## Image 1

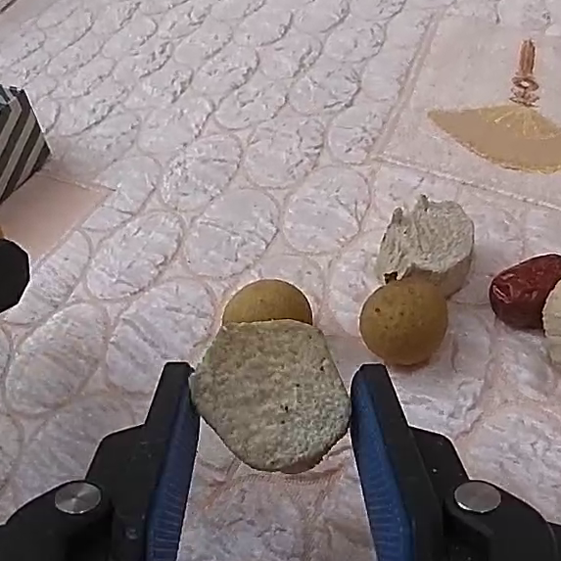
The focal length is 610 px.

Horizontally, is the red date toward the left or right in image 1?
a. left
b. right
b
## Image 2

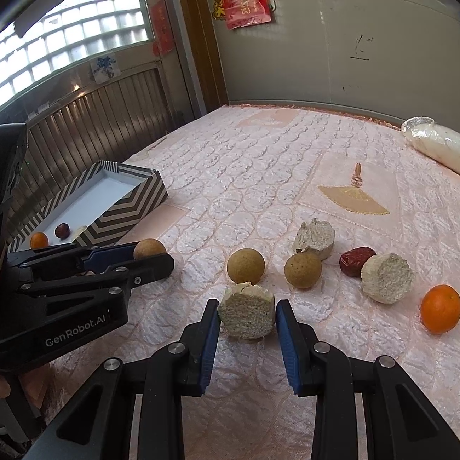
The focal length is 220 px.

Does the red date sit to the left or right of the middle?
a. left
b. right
b
